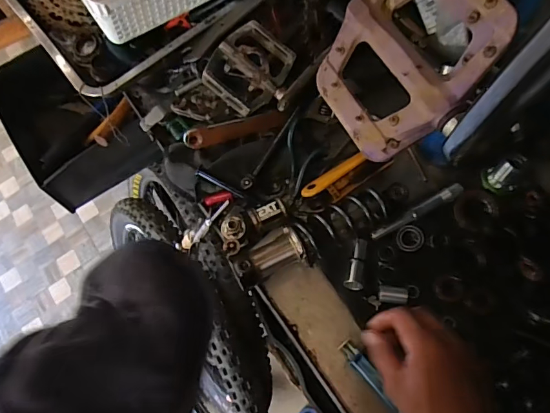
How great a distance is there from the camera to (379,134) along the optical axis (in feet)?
0.874

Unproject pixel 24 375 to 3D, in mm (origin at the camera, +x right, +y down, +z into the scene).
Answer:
(-146, 98, 252)

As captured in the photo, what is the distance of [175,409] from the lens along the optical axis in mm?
296

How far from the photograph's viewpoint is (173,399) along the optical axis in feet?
0.973

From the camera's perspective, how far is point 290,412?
4.089ft

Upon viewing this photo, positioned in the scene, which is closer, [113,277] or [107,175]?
[113,277]

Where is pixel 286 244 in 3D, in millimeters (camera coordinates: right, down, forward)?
(13, 44, 510)

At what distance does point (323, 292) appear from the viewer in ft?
1.793

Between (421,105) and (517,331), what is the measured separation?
14.71 inches

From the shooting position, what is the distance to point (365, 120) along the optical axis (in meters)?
0.271

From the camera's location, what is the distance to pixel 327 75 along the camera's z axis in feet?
0.959

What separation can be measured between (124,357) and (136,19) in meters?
0.412

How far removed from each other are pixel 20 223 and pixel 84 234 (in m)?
0.229

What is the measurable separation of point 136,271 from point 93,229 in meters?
1.305

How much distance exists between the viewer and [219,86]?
551 millimetres

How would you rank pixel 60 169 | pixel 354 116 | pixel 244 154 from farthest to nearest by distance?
pixel 60 169 > pixel 244 154 > pixel 354 116

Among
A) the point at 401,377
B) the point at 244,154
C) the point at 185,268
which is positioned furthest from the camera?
the point at 244,154

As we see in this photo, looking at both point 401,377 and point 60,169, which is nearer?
point 401,377

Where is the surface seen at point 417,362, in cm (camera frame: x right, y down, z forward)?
(12.4, 13.5, 38.1)

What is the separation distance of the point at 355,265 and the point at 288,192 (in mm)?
126

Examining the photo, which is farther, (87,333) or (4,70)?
(4,70)

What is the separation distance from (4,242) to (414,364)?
158.3cm

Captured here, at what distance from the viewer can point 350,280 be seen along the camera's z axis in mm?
519
